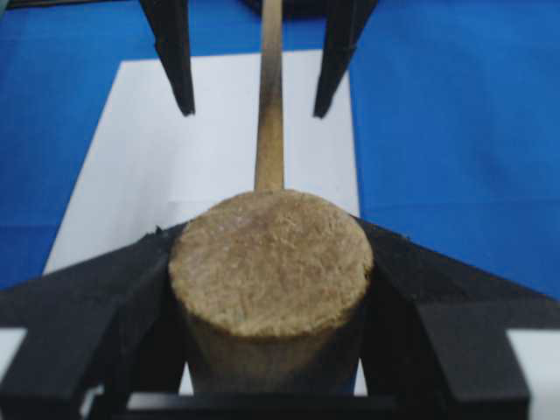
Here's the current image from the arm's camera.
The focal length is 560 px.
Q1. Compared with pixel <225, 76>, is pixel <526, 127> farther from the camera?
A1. No

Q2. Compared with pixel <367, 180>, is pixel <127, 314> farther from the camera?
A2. No

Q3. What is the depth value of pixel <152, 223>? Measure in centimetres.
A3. 45.1 centimeters

